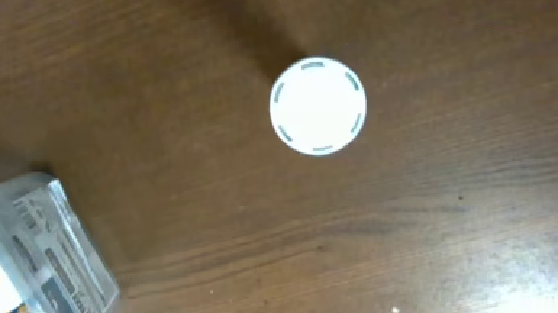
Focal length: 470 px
Q1. Please tell me the depth of point x=357, y=109 as seen from the camera. (in m)
A1. 0.169 m

Q2. From the camera, how far is point x=364, y=36? (in m)
A2. 0.295 m

Q3. Along the viewing direction, how far away is point x=63, y=7? (in m)
A3. 0.294 m

Q4. Tell me the distance from the viewpoint to point x=90, y=134. (in m)
A4. 0.310 m

Q5. I need the actual distance from point x=357, y=109 to point x=90, y=134, not the on-screen one. (in m)
A5. 0.209 m

